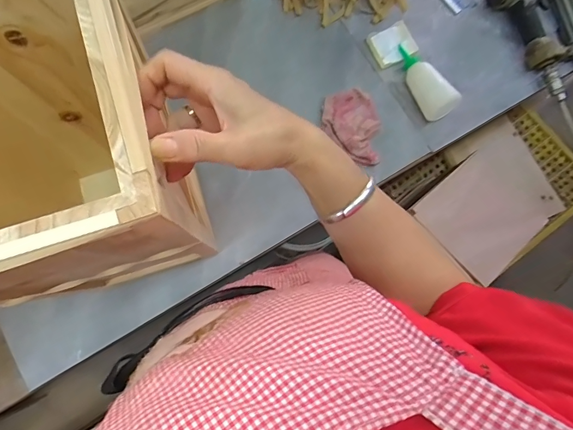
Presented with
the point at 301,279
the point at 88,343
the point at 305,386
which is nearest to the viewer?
the point at 305,386

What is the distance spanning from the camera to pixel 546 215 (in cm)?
108.7

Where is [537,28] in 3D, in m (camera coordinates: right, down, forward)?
(0.455, -0.340, 0.732)

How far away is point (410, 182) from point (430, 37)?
0.401 metres

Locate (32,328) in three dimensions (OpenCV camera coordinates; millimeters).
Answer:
(-410, 184, 628)

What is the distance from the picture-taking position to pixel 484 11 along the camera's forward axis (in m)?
0.740

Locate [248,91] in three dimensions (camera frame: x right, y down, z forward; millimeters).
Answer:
(-29, -94, 299)

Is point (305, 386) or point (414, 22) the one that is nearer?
point (305, 386)

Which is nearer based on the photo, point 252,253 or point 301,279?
point 301,279

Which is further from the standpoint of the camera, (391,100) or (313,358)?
(391,100)

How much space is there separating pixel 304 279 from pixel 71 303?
42.0 centimetres

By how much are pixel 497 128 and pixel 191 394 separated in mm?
1130

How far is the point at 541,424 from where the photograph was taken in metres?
0.170

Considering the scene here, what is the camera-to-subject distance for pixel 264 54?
77.3 centimetres

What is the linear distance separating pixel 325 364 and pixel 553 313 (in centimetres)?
17.4

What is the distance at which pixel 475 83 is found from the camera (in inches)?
29.58

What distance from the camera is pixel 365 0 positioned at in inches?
29.31

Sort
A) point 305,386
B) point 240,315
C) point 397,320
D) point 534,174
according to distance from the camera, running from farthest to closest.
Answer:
point 534,174
point 240,315
point 397,320
point 305,386

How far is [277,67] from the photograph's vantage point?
2.553 feet

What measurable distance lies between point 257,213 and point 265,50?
1.073 ft

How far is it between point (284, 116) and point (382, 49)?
1.721 ft

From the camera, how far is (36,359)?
629 millimetres

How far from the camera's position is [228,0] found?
750mm
